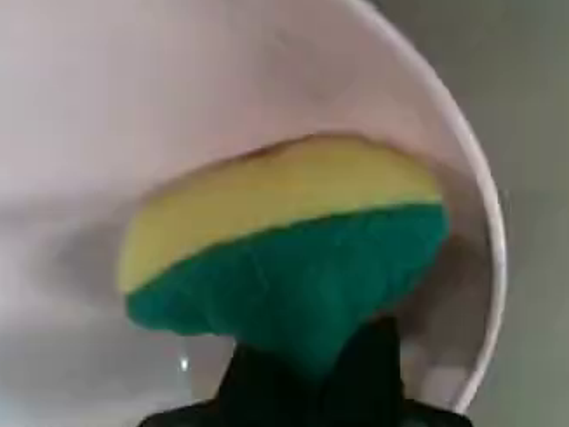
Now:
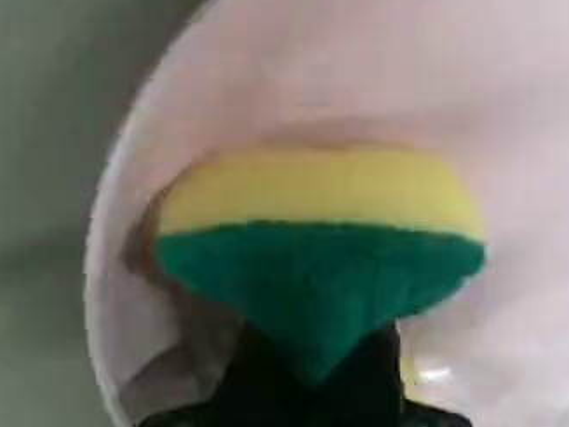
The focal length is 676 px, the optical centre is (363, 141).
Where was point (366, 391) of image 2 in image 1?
on the gripper
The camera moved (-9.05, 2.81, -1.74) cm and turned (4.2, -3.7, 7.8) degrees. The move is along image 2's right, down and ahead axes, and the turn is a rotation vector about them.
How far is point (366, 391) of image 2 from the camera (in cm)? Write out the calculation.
Same point in image 1: it moves with the camera, so can't triangulate
Estimated depth ≈ 11.7 cm
